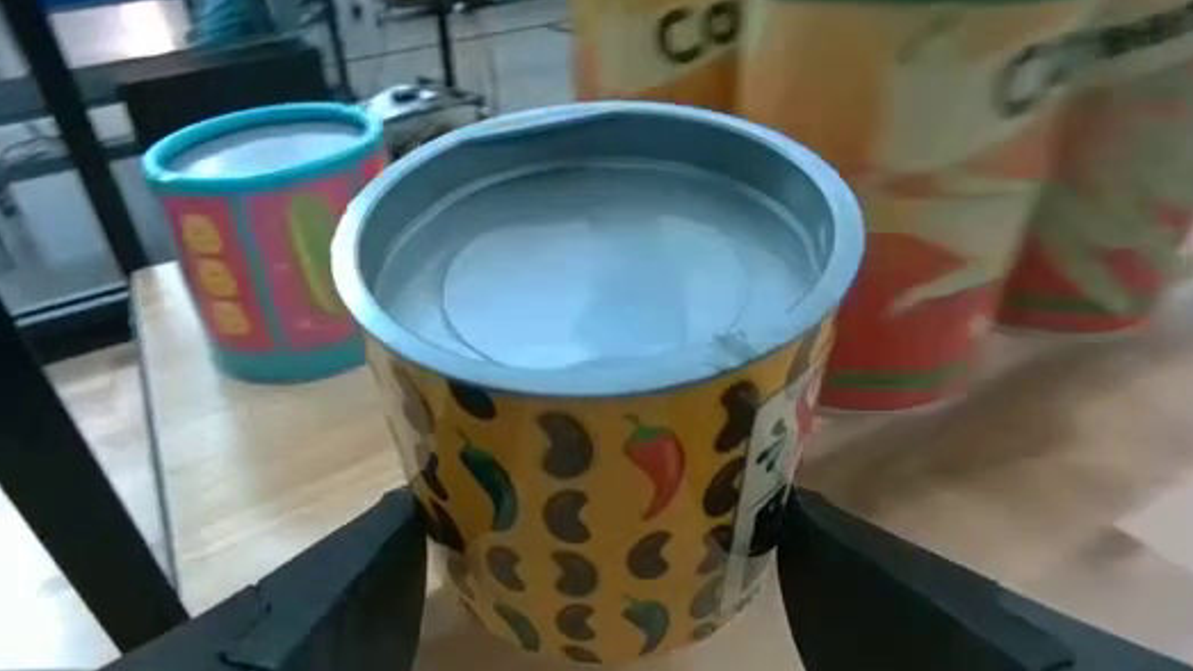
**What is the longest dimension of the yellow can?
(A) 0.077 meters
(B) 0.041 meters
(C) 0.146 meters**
(A)

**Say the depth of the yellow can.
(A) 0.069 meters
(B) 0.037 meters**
(A)

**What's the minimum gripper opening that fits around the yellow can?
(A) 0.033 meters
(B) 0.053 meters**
(B)

